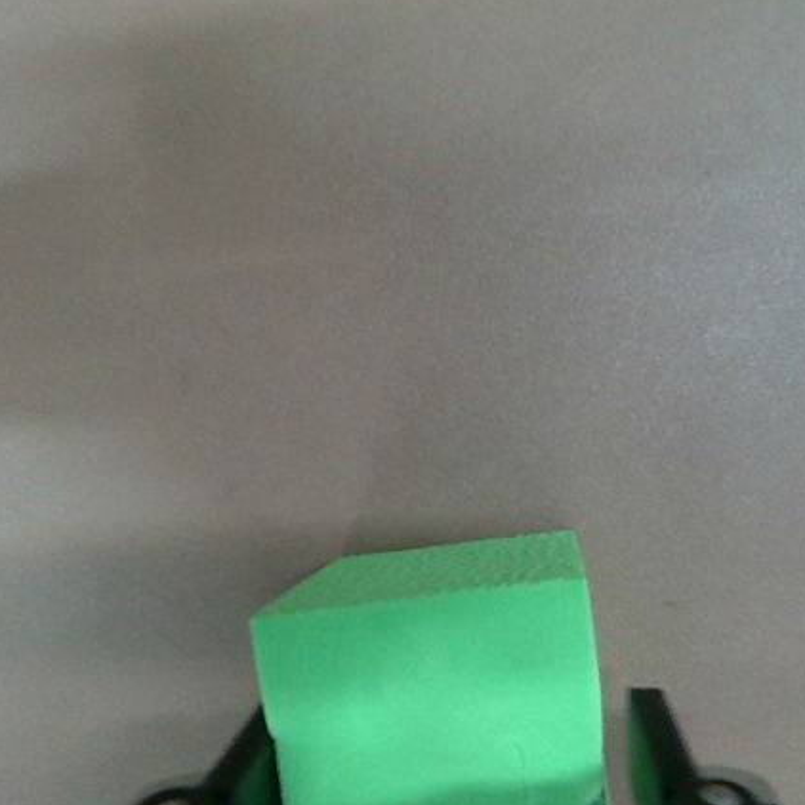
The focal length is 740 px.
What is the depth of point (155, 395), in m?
0.189
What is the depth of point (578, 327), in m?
0.183
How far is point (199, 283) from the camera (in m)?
0.188
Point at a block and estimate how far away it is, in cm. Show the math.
Location: (430, 674)
Endpoints: (278, 750), (600, 715)
Size in the image = sqrt((600 - 278)**2 + (750 - 715)**2) = 324 px
True size ~ 5.9 cm
Depth = focal length * true size / size in the image = 740 * 5.9 / 324 = 13.5 cm
